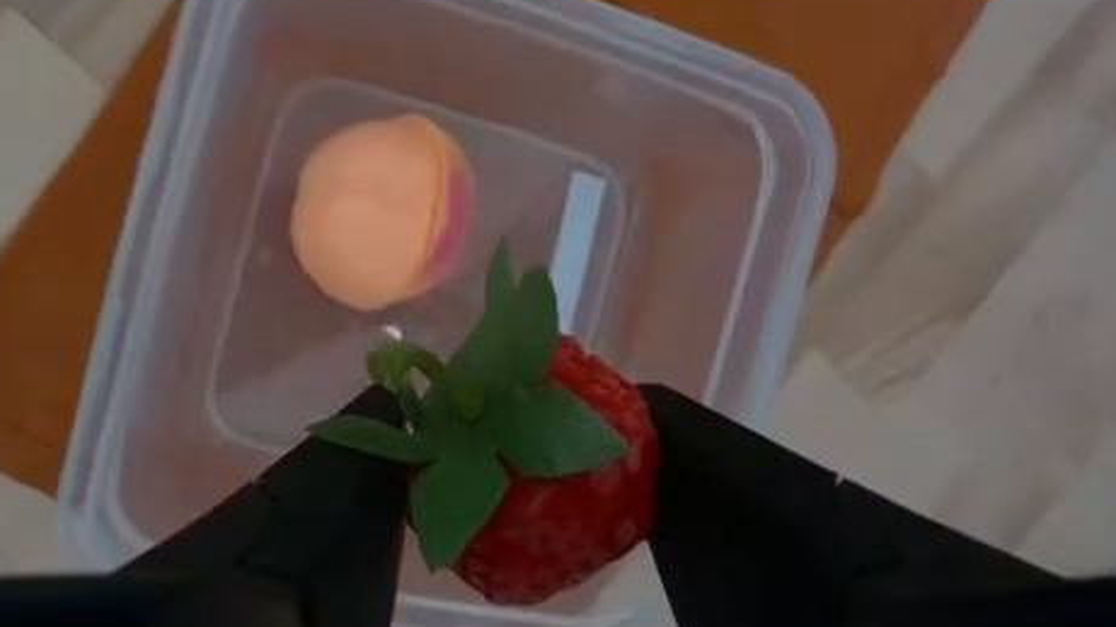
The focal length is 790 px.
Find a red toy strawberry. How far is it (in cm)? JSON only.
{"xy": [555, 482], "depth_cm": 8.6}
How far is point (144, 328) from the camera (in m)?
0.179
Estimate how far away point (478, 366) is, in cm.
9.1
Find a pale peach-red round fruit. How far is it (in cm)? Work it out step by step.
Position in the image: (381, 211)
Endpoints: (289, 238), (473, 186)
Size in pixels = sqrt((473 - 289)**2 + (238 - 186)**2) = 191 px
Real size ~ 5.3 cm
Depth = focal length * real size / size in pixels = 790 * 5.3 / 191 = 21.9 cm
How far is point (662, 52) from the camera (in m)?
0.198
